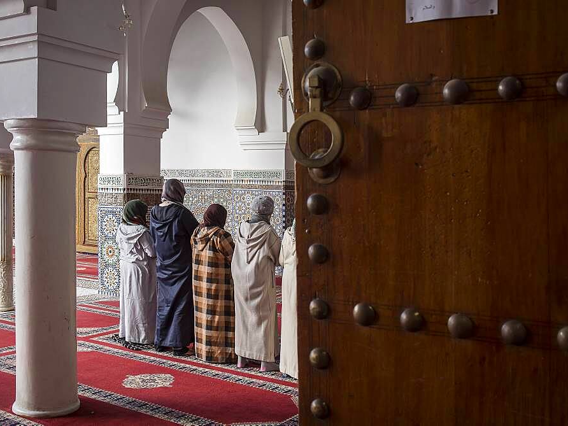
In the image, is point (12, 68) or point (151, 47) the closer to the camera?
point (12, 68)

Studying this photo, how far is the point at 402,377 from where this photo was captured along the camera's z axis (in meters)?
1.05

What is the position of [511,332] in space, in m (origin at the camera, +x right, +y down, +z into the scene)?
(0.34, 0.18, 0.95)

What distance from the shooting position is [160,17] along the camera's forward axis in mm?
6037

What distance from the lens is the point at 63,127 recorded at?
2.78 meters

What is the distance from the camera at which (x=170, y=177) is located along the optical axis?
8.39 metres

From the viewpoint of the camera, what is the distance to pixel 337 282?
1.10 meters

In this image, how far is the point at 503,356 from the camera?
0.97 meters

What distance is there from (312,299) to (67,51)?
2.10 m

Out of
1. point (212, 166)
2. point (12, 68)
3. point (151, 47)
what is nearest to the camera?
point (12, 68)

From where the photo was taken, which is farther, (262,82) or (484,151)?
(262,82)

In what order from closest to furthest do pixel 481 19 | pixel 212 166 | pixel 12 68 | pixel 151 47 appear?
pixel 481 19, pixel 12 68, pixel 151 47, pixel 212 166

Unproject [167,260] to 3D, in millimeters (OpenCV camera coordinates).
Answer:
(-766, 311, 4157)

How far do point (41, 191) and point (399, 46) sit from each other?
6.92 feet

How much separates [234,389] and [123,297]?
1.36 meters

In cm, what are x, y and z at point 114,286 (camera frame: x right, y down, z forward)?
(-169, 73, 629)

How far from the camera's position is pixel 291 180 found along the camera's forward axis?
23.3ft

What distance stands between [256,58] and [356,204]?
6058mm

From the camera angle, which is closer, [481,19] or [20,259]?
[481,19]

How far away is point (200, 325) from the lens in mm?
3952

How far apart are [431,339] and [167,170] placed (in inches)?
303

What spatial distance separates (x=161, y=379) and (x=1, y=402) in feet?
2.71

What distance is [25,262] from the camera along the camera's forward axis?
9.02ft
